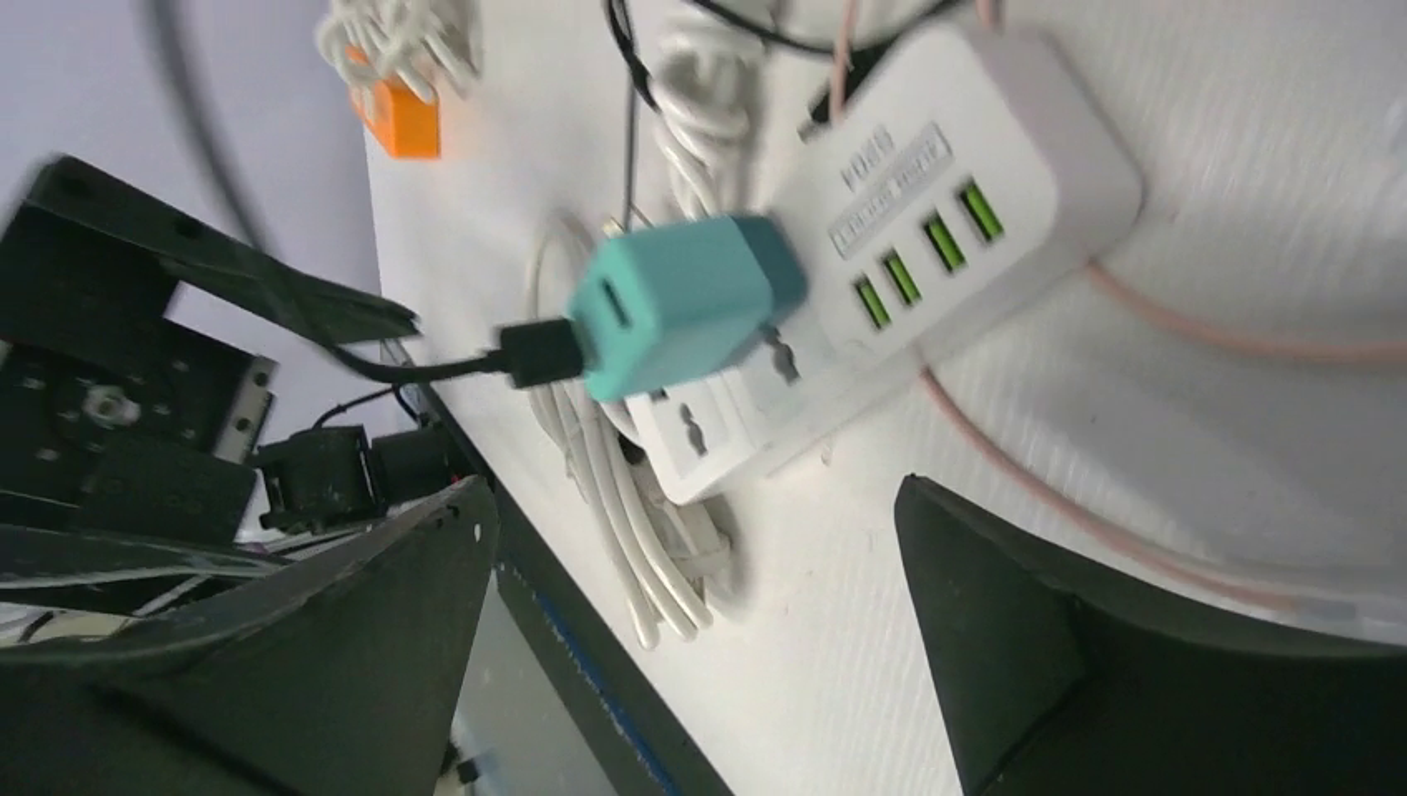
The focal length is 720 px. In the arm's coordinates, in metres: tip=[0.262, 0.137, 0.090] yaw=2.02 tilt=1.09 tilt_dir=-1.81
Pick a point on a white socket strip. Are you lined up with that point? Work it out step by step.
White socket strip: at (969, 186)
Spot straight below the gripper: (932, 427)
Error right in the picture ≈ 0.030 m
Error up in the picture ≈ 0.060 m
Picture right, in the arm's axes = (cos(yaw), sin(yaw)) = (cos(2.02), sin(2.02)) = (-0.434, 0.901)
Picture up, in the arm's axes = (-sin(yaw), cos(yaw)) = (-0.901, -0.434)
Move = error right × picture right + error up × picture up = 0.030 × (-0.434, 0.901) + 0.060 × (-0.901, -0.434) = (-0.067, 0.001) m
New position = tip + move = (0.262, 0.137) + (-0.067, 0.001) = (0.195, 0.138) m
Length of the move = √((-0.067)² + 0.001²) = 0.067 m
Lined up (within 0.02 m)? 0.067 ≥ 0.02, so no
